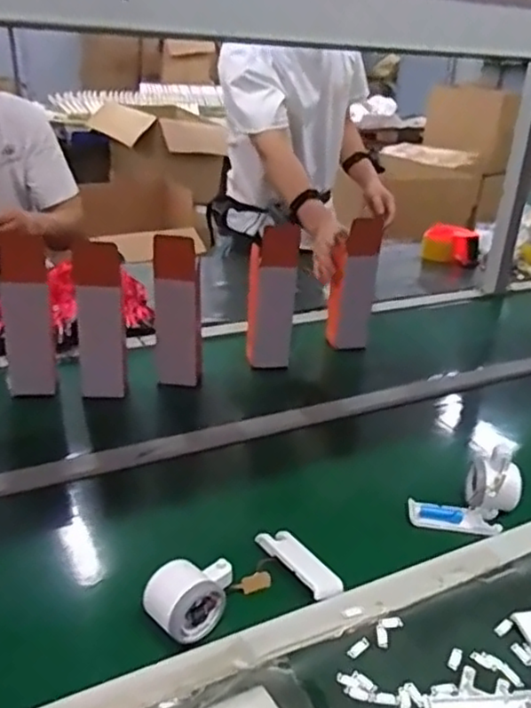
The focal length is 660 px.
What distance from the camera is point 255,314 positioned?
109.8cm

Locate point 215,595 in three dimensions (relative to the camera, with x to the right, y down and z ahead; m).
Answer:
(-0.045, 0.219, 0.595)

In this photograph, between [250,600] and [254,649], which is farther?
[250,600]

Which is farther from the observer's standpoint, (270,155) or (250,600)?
(270,155)

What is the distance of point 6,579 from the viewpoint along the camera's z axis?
74.2 centimetres

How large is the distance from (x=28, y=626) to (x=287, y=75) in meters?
1.181

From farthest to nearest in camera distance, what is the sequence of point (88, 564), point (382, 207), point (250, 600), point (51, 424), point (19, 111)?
point (382, 207) > point (19, 111) > point (51, 424) > point (88, 564) > point (250, 600)

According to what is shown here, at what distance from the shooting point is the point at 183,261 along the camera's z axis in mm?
971

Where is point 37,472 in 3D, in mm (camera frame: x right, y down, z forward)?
(-275, 143, 808)

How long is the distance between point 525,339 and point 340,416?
0.735m

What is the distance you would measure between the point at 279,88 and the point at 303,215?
0.948ft

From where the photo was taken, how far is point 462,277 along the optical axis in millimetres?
1689

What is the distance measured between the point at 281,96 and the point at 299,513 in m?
0.847

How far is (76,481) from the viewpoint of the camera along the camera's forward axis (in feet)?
2.681

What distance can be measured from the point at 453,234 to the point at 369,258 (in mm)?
657

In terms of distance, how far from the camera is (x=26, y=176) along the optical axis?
1.567 meters

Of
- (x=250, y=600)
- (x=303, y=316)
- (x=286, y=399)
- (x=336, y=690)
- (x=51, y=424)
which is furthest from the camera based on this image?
(x=303, y=316)

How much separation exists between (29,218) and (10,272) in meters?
0.529

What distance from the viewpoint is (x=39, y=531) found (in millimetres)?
781

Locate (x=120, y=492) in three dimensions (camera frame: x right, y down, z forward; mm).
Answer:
(-183, 175, 840)

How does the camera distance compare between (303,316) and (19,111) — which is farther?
(19,111)

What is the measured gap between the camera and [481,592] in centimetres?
65.9

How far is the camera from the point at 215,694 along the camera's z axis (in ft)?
1.768
